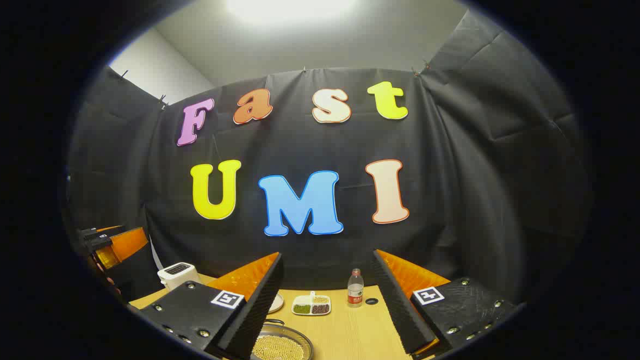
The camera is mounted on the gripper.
(1) Which one's further back, the divided dish at (311, 305) or the spot at (246, 227)?
(a) the divided dish at (311, 305)
(b) the spot at (246, 227)
Solution: b
(2) Please tell me the depth of the spot at (360, 103) as seen from the camera.
(a) 31 inches
(b) 67 inches
Solution: a
(3) Say whether the spot at (299, 62) sits closer to the lens than the spot at (320, 104) does.
(a) No
(b) Yes
Solution: a
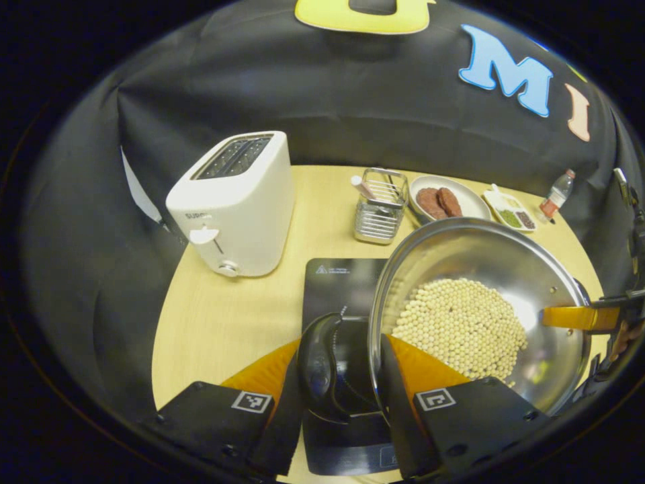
(4) Which one's further back, the spot at (246, 122) or the spot at (471, 273)?
(a) the spot at (246, 122)
(b) the spot at (471, 273)
Solution: a
(5) Please tell me the depth of the spot at (388, 351) as seen from the camera.
(a) 4 inches
(b) 7 inches
Solution: a
(6) Say whether the spot at (422, 388) sits closer to the lens than the spot at (342, 85) does.
(a) No
(b) Yes
Solution: b
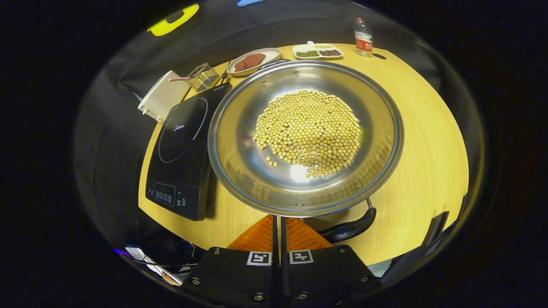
(7) Which one's further back, the black induction cooktop at (183, 149) or the spot at (197, 105)?
(a) the spot at (197, 105)
(b) the black induction cooktop at (183, 149)
Solution: a
(8) Please tell me the depth of the spot at (266, 139) as seen from the camera.
(a) 9 inches
(b) 3 inches
(c) 5 inches
(d) 14 inches
Solution: a
(9) Say whether the spot at (169, 103) sits closer to the lens than the spot at (213, 90) does.
(a) Yes
(b) No
Solution: b
